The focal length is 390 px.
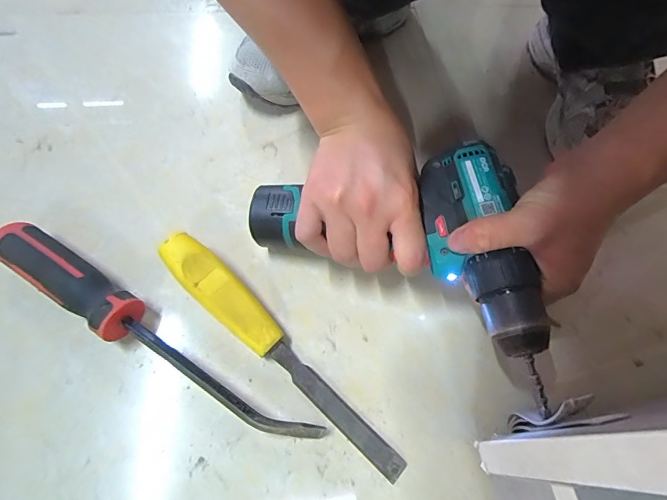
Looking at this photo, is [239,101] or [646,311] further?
[239,101]

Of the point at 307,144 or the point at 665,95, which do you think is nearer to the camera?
the point at 665,95

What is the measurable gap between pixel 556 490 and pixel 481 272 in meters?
0.124

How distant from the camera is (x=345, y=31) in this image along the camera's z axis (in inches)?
9.79

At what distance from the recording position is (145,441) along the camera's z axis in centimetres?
27.4

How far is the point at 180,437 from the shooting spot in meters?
0.275

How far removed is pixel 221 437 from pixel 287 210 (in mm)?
164

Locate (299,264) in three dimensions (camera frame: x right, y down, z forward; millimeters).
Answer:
(-29, 12, 333)

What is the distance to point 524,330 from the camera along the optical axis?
0.243 m

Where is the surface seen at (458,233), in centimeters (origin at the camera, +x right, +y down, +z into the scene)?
(8.4, -1.1, 25.9)

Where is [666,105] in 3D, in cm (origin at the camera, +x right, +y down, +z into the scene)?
(19.5, -8.4, 21.7)

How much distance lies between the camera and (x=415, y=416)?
0.924ft

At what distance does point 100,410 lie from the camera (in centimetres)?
28.2

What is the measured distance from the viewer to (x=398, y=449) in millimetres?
273

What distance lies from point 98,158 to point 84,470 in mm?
265

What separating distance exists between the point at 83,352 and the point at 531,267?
1.065 feet

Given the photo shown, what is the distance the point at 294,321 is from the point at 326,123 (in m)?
0.155

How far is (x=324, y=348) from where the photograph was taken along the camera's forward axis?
30.4 centimetres

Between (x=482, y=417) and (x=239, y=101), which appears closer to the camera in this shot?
(x=482, y=417)

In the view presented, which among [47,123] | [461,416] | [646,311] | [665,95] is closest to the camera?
[665,95]

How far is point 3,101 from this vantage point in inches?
34.81

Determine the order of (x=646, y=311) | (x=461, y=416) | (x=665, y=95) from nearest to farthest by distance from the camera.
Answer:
(x=665, y=95) → (x=461, y=416) → (x=646, y=311)

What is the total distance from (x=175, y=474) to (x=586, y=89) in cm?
46.4
